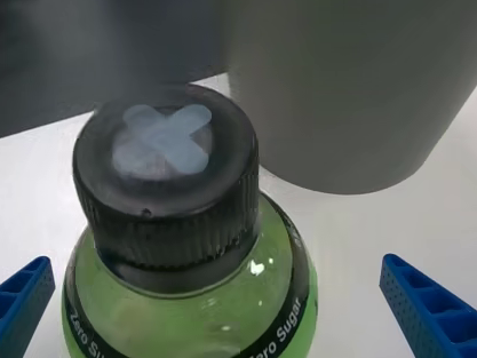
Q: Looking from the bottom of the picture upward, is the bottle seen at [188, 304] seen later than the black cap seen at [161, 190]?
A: No.
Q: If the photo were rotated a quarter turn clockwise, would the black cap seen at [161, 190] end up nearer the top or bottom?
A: Top.
